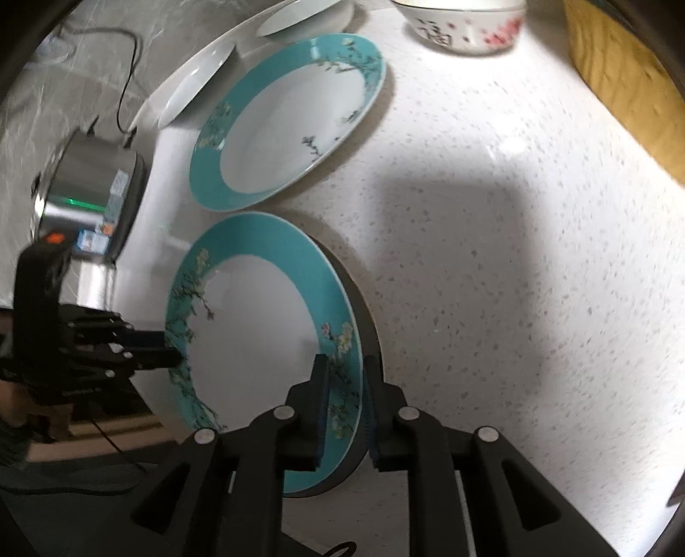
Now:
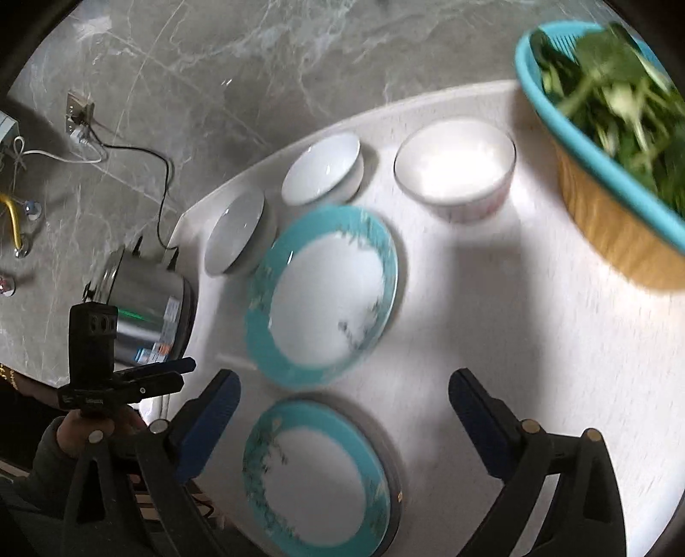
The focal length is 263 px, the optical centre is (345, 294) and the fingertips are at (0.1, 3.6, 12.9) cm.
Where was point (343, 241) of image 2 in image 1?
[320, 68]
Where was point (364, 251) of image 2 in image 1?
[345, 72]
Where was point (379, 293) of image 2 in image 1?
[357, 105]
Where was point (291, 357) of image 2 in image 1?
[238, 187]
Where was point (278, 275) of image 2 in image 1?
[237, 113]
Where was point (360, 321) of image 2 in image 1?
[330, 132]
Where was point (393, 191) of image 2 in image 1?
[384, 35]
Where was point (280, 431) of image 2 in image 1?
[206, 270]
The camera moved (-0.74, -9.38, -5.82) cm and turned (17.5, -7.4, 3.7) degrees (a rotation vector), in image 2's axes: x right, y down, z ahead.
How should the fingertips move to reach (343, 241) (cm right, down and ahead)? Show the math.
Same point in image 1: (320, 68)
Lens distortion: too large to triangulate
Estimated depth ~ 31.6 cm
Right of the camera ~ -0.2 cm
Down from the camera ~ -6.6 cm
Offset = (right, down, depth) - fingertips = (-0.2, -6.6, 31.6) - (0.1, 3.6, 12.9) = (-0.3, -10.2, 18.7) cm
Between the fingers? no
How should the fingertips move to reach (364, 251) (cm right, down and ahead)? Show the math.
Same point in image 1: (345, 72)
Lens distortion: too large to triangulate
Estimated depth ~ 29.1 cm
Right of the camera = (x - centre x) * depth / focal length = (364 - 345) * 29.1 / 263 = 2.1 cm
Down from the camera = (y - centre y) * depth / focal length = (251 - 294) * 29.1 / 263 = -4.8 cm
Offset = (right, down, depth) - fingertips = (2.1, -4.8, 29.1) - (0.1, 3.6, 12.9) = (2.0, -8.4, 16.2) cm
Between the fingers? no
